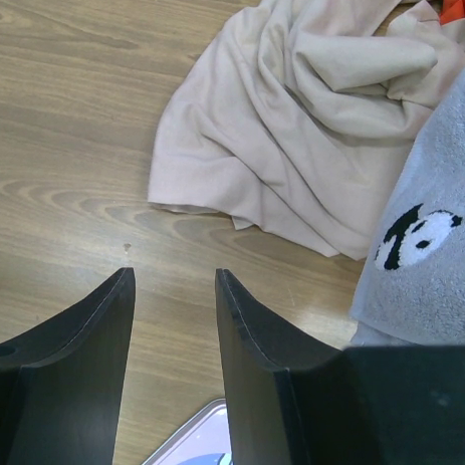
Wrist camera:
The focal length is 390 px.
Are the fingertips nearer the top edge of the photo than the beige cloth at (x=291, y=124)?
No.
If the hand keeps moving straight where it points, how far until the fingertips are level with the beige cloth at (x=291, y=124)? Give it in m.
0.210 m forward.
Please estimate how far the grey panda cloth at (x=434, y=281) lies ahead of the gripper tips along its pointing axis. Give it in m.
Approximately 0.015 m.
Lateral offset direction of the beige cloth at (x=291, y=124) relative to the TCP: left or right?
Hmm, right.
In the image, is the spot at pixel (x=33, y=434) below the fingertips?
Yes.
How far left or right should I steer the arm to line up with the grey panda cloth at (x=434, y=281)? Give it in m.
Something like 0.119 m to the right.
